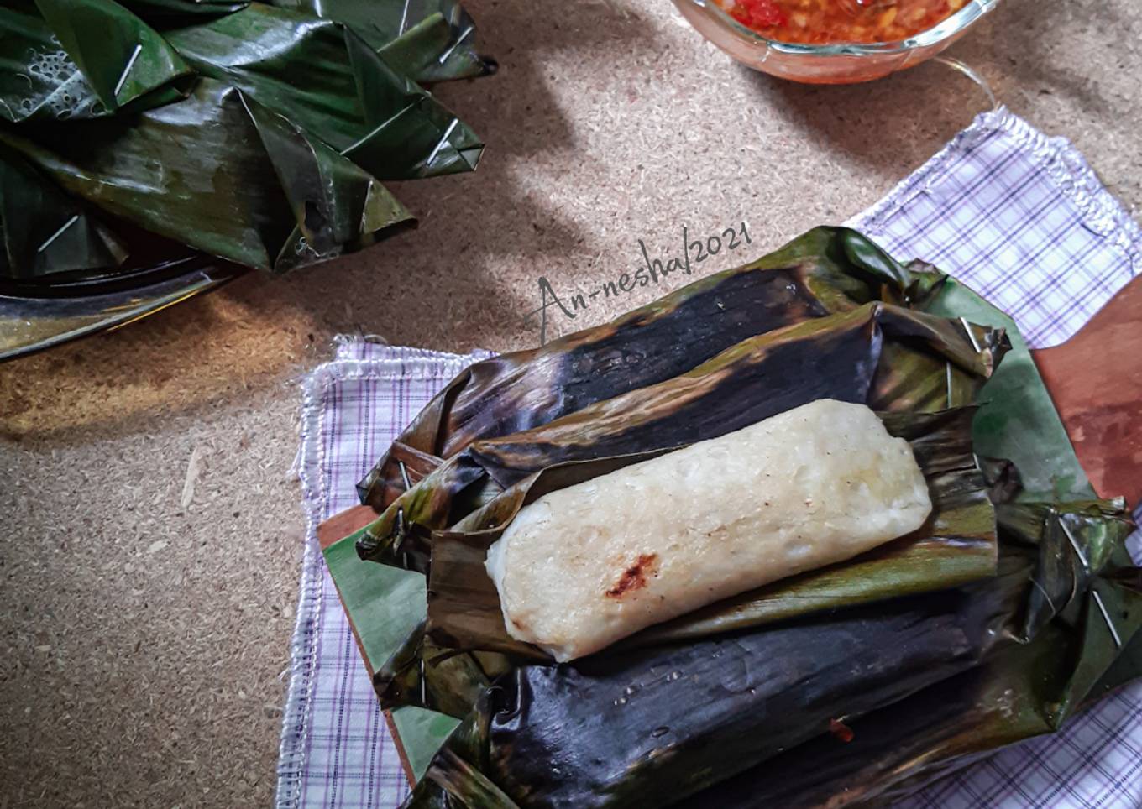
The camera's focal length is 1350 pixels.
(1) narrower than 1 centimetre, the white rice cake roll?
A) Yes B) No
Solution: B) No
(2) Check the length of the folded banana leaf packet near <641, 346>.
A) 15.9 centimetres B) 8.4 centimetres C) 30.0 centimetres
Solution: A) 15.9 centimetres
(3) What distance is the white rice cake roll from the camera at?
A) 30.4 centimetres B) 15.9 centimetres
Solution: A) 30.4 centimetres
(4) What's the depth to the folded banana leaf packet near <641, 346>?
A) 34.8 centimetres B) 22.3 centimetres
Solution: A) 34.8 centimetres
